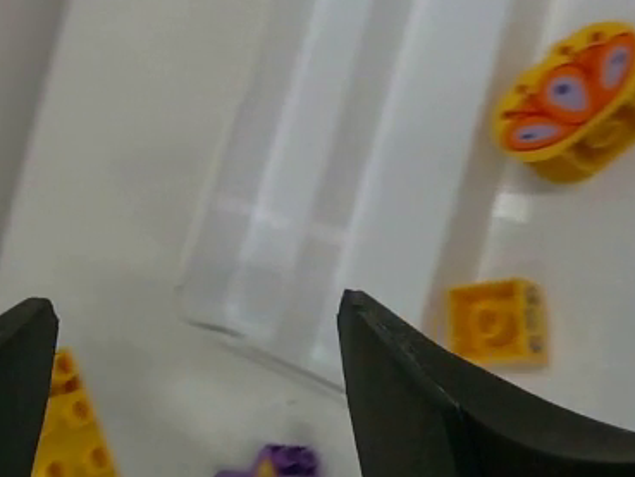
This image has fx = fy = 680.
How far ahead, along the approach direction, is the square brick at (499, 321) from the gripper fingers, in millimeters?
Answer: 59mm.
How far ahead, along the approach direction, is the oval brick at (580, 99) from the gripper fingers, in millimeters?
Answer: 117mm.
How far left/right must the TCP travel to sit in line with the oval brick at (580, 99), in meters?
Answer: 0.142m right.
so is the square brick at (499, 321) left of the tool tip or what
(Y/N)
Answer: N.
